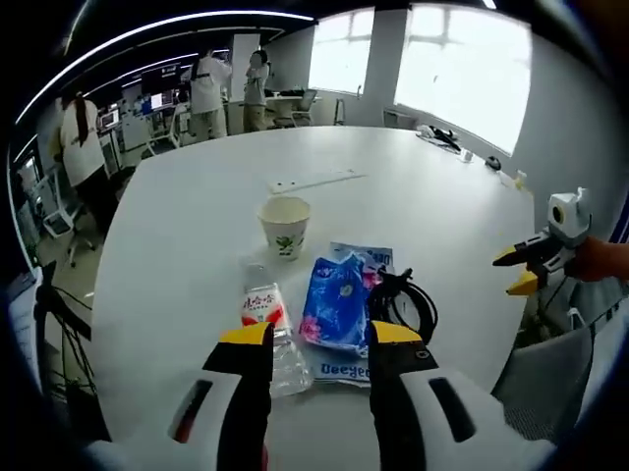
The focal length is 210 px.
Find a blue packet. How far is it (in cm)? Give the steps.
Location: (335, 313)
Edge pixels: (306, 304), (364, 305)
Apparent size = sqrt((364 - 306)^2 + (305 - 304)^2) = 58 px
True size: about 6.8 cm
Distance from the camera = focal length * true size / apparent size = 210 * 6.8 / 58 = 24.6 cm
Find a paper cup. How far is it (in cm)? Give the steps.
Location: (285, 215)
Edge pixels: (284, 196), (284, 259)
Apparent size = 259 - 196 = 63 px
True size: about 9.4 cm
Distance from the camera = focal length * true size / apparent size = 210 * 9.4 / 63 = 31.3 cm
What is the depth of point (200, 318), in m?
0.223
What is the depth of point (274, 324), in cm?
18.4
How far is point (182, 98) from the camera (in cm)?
197.2
